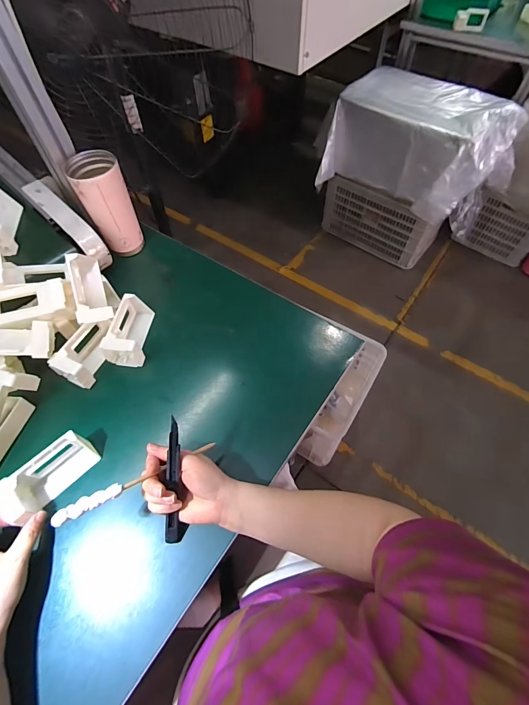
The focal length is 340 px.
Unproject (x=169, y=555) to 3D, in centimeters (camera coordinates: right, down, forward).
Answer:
(-11.3, 24.2, 40.2)

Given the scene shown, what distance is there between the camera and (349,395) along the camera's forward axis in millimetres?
1196

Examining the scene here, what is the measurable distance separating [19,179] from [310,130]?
74.54 inches

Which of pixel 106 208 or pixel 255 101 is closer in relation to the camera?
pixel 106 208

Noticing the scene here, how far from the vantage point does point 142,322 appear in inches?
22.88

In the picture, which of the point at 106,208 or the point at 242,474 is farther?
the point at 106,208

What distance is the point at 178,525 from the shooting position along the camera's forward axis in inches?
16.09

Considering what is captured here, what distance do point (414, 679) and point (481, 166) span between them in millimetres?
1424

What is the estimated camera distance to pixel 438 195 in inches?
49.13

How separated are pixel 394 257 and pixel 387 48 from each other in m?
1.23

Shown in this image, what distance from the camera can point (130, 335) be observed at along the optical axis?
1.873 feet

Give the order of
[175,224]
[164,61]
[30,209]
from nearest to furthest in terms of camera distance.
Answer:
1. [30,209]
2. [164,61]
3. [175,224]

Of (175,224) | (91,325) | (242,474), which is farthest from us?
(175,224)

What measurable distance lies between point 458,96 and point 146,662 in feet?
5.95

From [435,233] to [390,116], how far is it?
2.144 feet

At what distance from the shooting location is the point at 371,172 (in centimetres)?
139.8

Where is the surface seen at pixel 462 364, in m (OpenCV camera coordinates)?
(0.793, 0.048, 1.355)

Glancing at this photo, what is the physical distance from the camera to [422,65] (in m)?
2.10

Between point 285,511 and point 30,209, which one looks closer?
point 285,511

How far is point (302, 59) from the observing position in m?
0.97

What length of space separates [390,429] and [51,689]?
1165 mm

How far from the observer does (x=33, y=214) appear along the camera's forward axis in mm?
600

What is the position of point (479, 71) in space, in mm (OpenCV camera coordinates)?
(1289, -1689, 2031)
